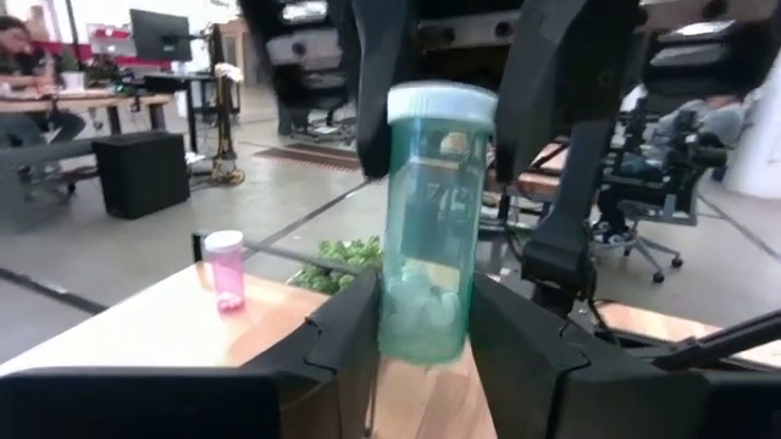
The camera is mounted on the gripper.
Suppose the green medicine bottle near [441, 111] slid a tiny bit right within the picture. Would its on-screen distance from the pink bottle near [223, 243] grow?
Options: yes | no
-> yes
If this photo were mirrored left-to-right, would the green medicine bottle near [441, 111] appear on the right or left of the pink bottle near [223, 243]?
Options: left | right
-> left
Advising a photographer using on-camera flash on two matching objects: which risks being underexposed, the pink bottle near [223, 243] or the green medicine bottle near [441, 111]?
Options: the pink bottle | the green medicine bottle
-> the pink bottle
